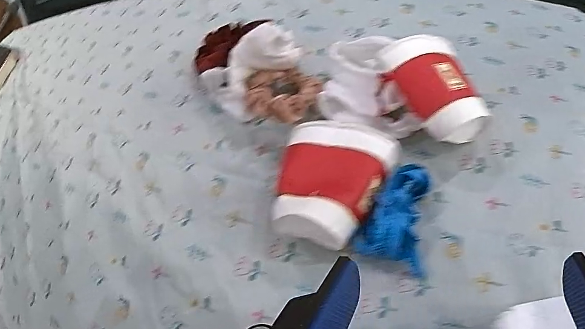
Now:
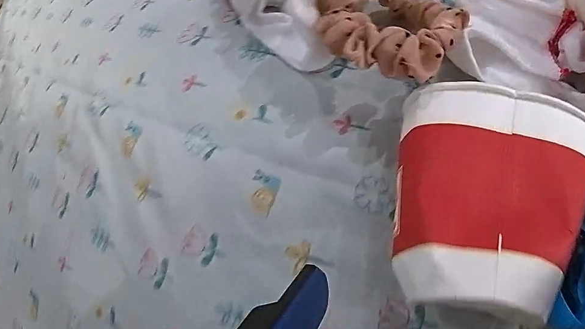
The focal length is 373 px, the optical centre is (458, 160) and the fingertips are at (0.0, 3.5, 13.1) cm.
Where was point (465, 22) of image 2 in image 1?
[320, 88]
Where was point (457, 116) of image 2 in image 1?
[305, 138]
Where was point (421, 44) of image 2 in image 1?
[292, 103]
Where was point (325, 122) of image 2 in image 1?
[252, 149]
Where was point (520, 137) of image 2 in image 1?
[335, 147]
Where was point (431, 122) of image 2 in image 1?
[294, 143]
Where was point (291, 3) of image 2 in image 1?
[232, 83]
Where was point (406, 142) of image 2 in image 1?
[284, 154]
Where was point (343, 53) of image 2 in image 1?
[256, 111]
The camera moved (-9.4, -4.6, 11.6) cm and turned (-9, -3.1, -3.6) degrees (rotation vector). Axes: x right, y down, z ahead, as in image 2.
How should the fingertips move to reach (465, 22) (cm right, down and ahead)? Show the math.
In image 1: (320, 88)
Lens distortion: too large to triangulate
Estimated depth: about 16.0 cm
Right of the camera: about 0.3 cm
Down from the camera: about -6.2 cm
Offset = (right, down, depth) - fingertips = (0.3, -6.2, 16.0) - (0.0, 3.5, 13.1) = (0.3, -9.7, 2.9) cm
Would closing now pinch that exact spot? no
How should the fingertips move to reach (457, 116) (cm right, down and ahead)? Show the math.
In image 1: (305, 138)
Lens distortion: too large to triangulate
Estimated depth: about 13.9 cm
Right of the camera = (x - centre x) * depth / focal length = (457 - 458) * 13.9 / 373 = 0.0 cm
Down from the camera = (y - centre y) * depth / focal length = (116 - 160) * 13.9 / 373 = -1.6 cm
Offset = (right, down, depth) - fingertips = (0.0, -1.6, 13.9) - (0.0, 3.5, 13.1) = (0.0, -5.1, 0.8) cm
Would closing now pinch that exact spot? no
